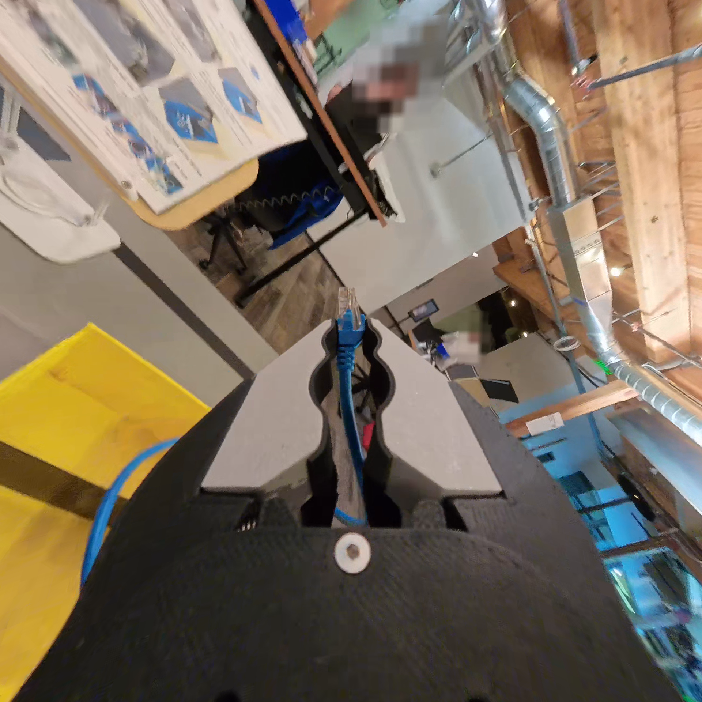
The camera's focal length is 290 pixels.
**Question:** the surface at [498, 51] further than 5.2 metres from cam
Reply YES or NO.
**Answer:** NO.

